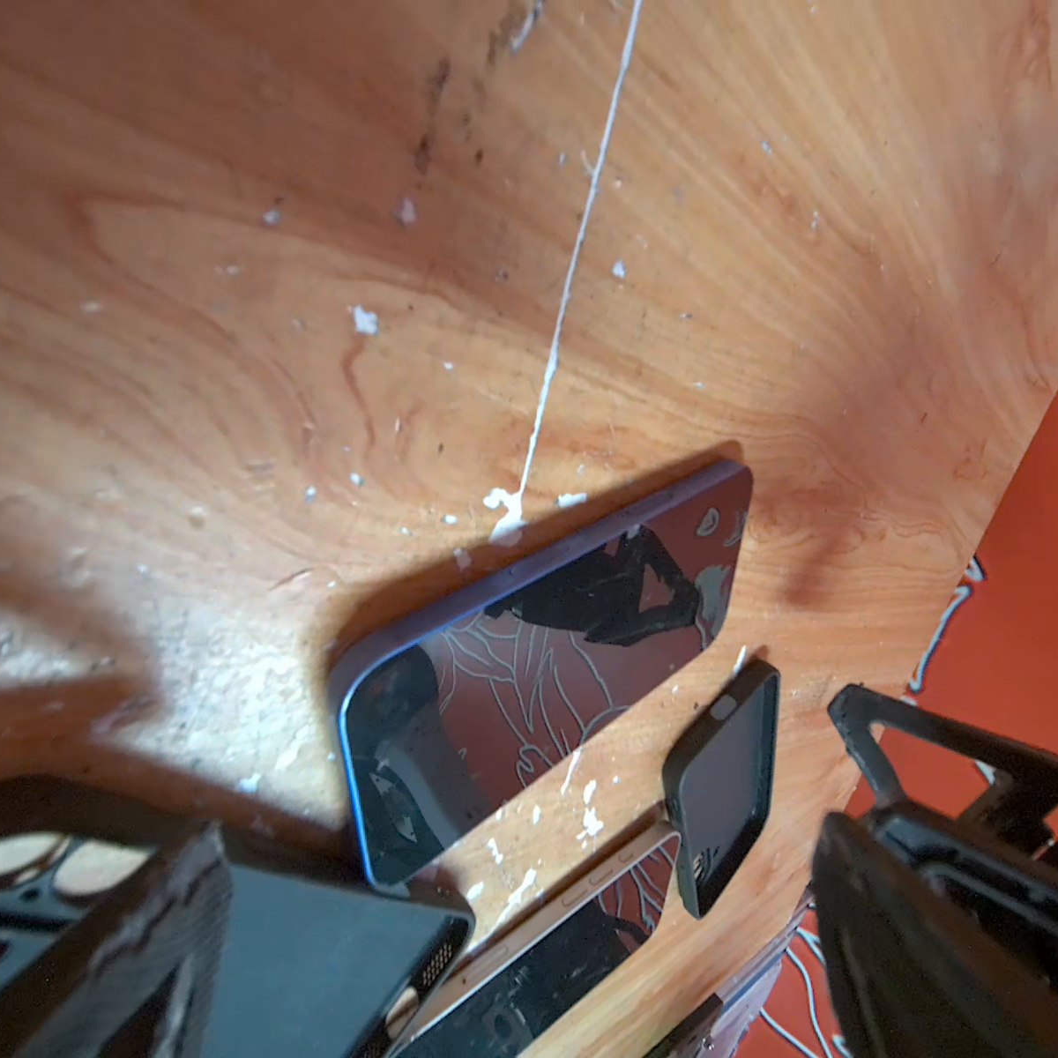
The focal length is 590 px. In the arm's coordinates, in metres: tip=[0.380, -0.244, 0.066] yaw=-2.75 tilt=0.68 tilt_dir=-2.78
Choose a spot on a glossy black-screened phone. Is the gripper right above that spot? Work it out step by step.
Glossy black-screened phone: pixel (487, 685)
Going straight down, the gripper lands at: (380, 700)
Error right in the image ≈ 0.028 m
Error up in the image ≈ -0.014 m (measured in the arm's xy plane; from this camera angle, the point appears above the landing spot)
Image right, in the arm's axes = (cos(yaw), sin(yaw)) = (cos(-2.75), sin(-2.75)) = (-0.924, -0.382)
Image up, in the arm's axes = (-sin(yaw), cos(yaw)) = (0.382, -0.924)
Move = error right · image right + error up · image up = 0.028 · (-0.924, -0.382) + (-0.014) · (0.382, -0.924) = (-0.031, 0.002) m
Goal = tip + move = (0.380, -0.244) + (-0.031, 0.002) = (0.349, -0.242) m
Distance to move = √((-0.031)² + 0.002²) = 0.031 m
Lined up (within 0.02 m)? 0.031 ≥ 0.02, so no
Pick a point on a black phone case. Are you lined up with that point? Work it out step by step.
Black phone case: pixel (716, 773)
Going straight down, the gripper lands at: (380, 700)
Error right in the image ≈ 0.163 m
Error up in the image ≈ -0.146 m
Image right, in the arm's axes = (cos(yaw), sin(yaw)) = (cos(-2.75), sin(-2.75)) = (-0.924, -0.382)
Image up, in the arm's axes = (-sin(yaw), cos(yaw)) = (0.382, -0.924)
Move = error right · image right + error up · image up = 0.163 · (-0.924, -0.382) + (-0.146) · (0.382, -0.924) = (-0.206, 0.073) m
Goal = tip + move = (0.380, -0.244) + (-0.206, 0.073) = (0.174, -0.171) m
Distance to move = √((-0.206)² + 0.073²) = 0.219 m
Lined up (within 0.02 m)? 0.219 ≥ 0.02, so no
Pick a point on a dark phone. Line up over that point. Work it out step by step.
Dark phone: pixel (510, 1011)
Going straight down, the gripper lands at: (380, 700)
Error right in the image ≈ 0.037 m
Error up in the image ≈ -0.173 m
Image right, in the arm's axes = (cos(yaw), sin(yaw)) = (cos(-2.75), sin(-2.75)) = (-0.924, -0.382)
Image up, in the arm's axes = (-sin(yaw), cos(yaw)) = (0.382, -0.924)
Move = error right · image right + error up · image up = 0.037 · (-0.924, -0.382) + (-0.173) · (0.382, -0.924) = (-0.100, 0.146) m
Goal = tip + move = (0.380, -0.244) + (-0.100, 0.146) = (0.280, -0.098) m
Distance to move = √((-0.100)² + 0.146²) = 0.177 m
Already lined up (within 0.02 m)? 0.177 ≥ 0.02, so no
